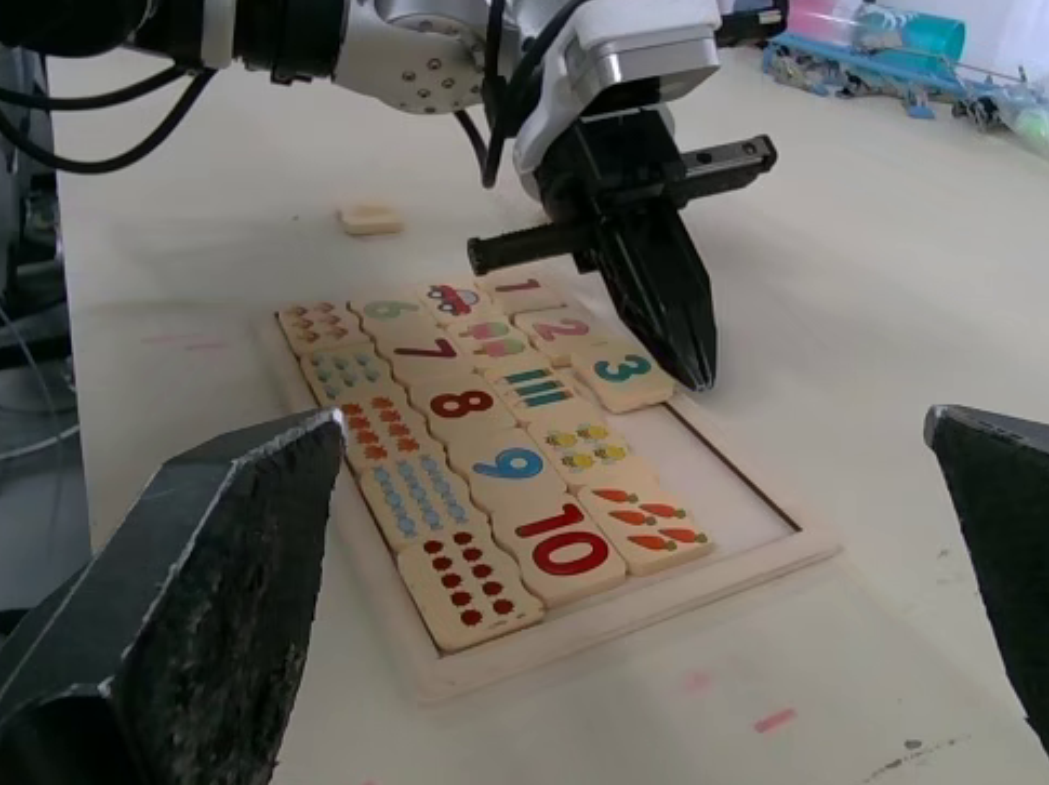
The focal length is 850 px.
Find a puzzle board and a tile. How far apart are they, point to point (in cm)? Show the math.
Puzzle board: pixel (520, 522), depth ~ 23.9 cm
Tile: pixel (461, 580), depth ~ 21.9 cm
Difference across the image ~ 1.9 cm
Depth difference = 23.9 - 21.9 = 2.0 cm
Distance = sqrt(difference across the image**2 + depth difference**2) = sqrt(1.9**2 + 2.0**2) = 2.8 cm
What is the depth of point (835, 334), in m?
0.356
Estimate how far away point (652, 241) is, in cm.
31.4
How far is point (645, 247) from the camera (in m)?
0.312
